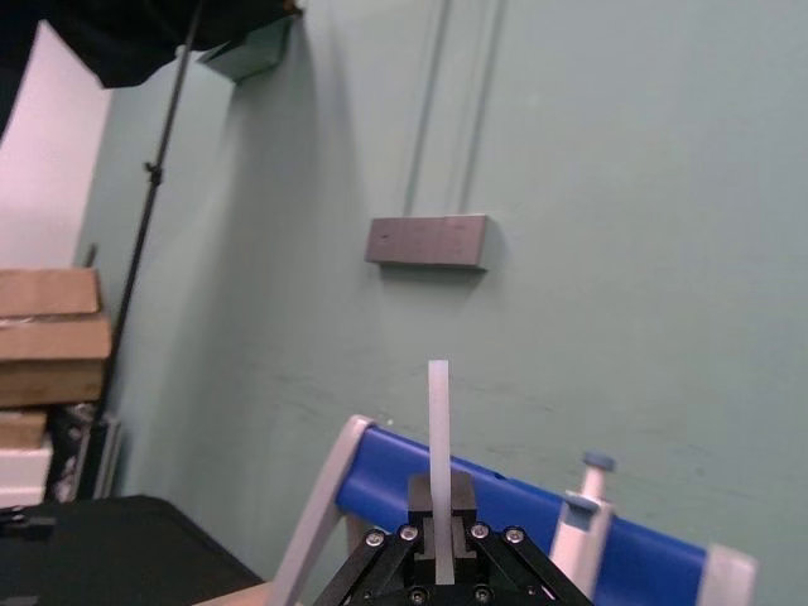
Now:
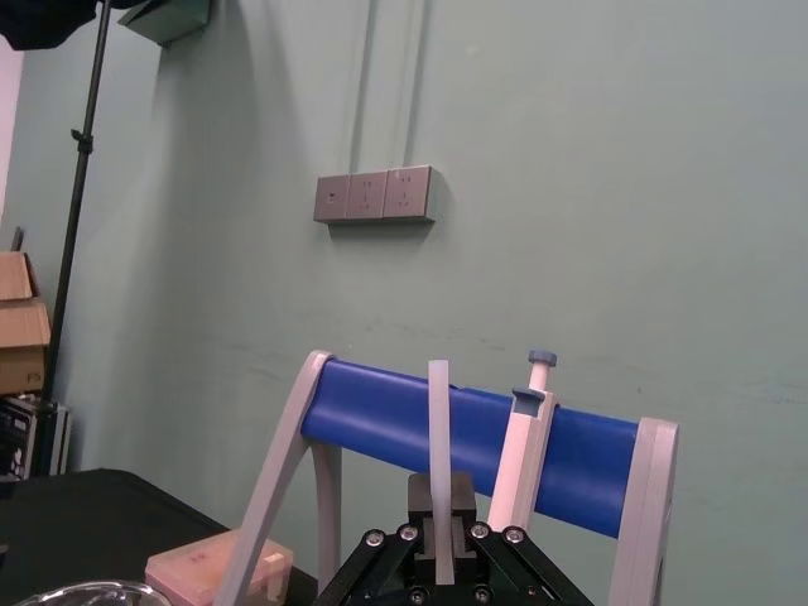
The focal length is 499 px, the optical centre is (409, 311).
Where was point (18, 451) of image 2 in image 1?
[71, 458]
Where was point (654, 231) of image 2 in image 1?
[724, 300]
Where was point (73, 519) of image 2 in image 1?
[109, 551]
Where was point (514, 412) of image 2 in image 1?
[565, 522]
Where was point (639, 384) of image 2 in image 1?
[701, 465]
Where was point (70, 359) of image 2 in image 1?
[125, 373]
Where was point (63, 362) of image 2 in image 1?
[119, 376]
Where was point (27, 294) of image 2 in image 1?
[93, 309]
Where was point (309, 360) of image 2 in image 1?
[350, 424]
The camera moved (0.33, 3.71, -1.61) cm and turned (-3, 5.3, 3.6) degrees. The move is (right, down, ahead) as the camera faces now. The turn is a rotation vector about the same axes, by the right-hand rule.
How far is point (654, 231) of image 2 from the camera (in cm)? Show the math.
Match in image 1: (724, 300)
Lens distortion: small
Corrected for the turn = (724, 300) rotated by (3, -5.3, -3.6) degrees = (662, 258)
Parallax in y = 258 − 231 = 27 px
Pixels from centre = 258 − 311 = -53 px
Depth = (focal length × move down − pixels from centre × move ahead) ÷ parallax = (499 × 3.71 − (-53) × (-1.61)) ÷ 27 = (1851.29 − 85.33) ÷ 27 = 1765.96 ÷ 27 = 65.4 cm
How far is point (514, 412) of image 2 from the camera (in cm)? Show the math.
Match in image 1: (565, 522)
Lens distortion: small
Corrected for the turn = (565, 522) rotated by (3, -5.3, -3.6) degrees = (525, 479)
Parallax in y = 479 − 412 = 67 px
Pixels from centre = 479 − 311 = 168 px
Depth = (focal length × move down − pixels from centre × move ahead) ÷ parallax = (499 × 3.71 − 168 × (-1.61)) ÷ 67 = (1851.29 − (-270.48)) ÷ 67 = 2121.77 ÷ 67 = 31.7 cm
